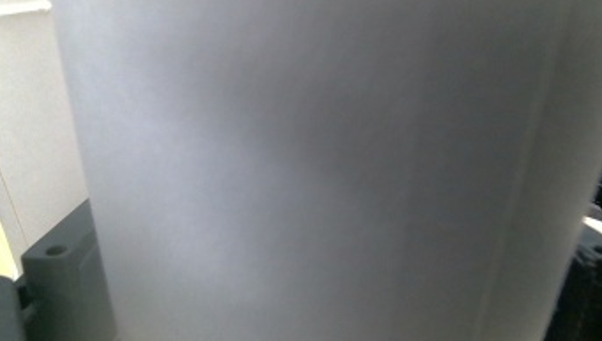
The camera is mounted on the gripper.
| distance camera to the spot at 43,285 | 6.3 cm. |
| depth at the spot at 2,290 | 5.9 cm. |
| the spot at 564,325 depth (from camera) | 7.2 cm. |
